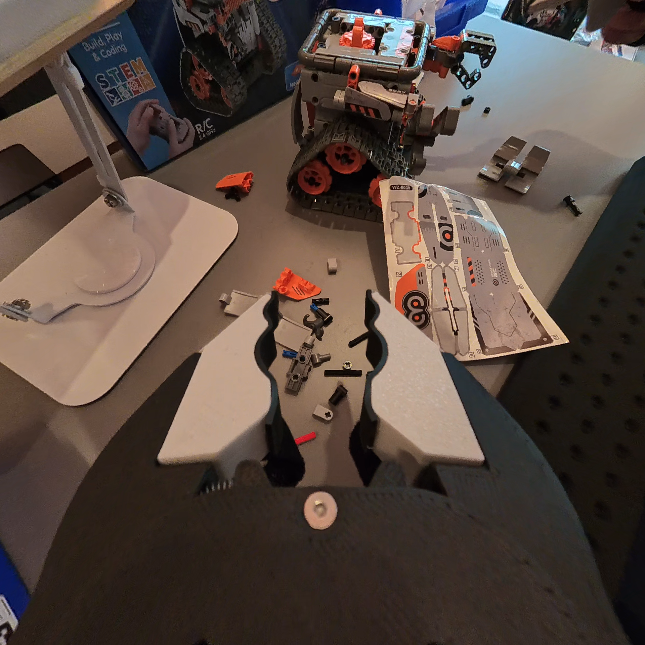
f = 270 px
Prompt: Camera-to-spot at pixel (34, 232) range (mm)? Just the number.
Response: 288

Prompt: Camera-to-spot at pixel (552, 184) range (mm)? Just the number.
Response: 311

Prompt: Camera-to-spot at pixel (588, 43) range (mm)? Just the number.
Response: 1218

